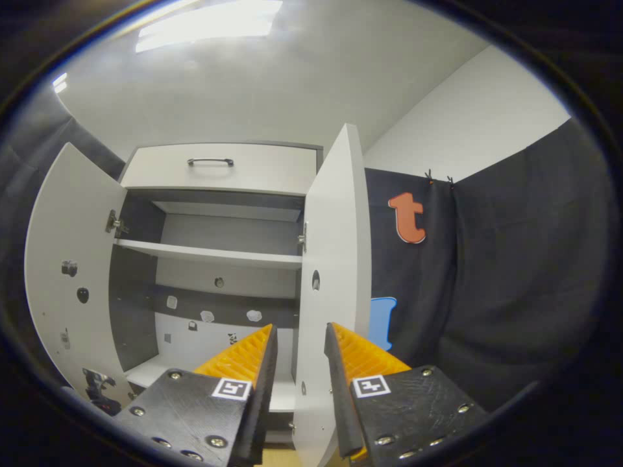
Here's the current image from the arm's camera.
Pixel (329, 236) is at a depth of twenty-four centimetres.
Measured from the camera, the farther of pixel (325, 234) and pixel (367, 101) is pixel (367, 101).
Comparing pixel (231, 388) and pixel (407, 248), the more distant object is pixel (407, 248).
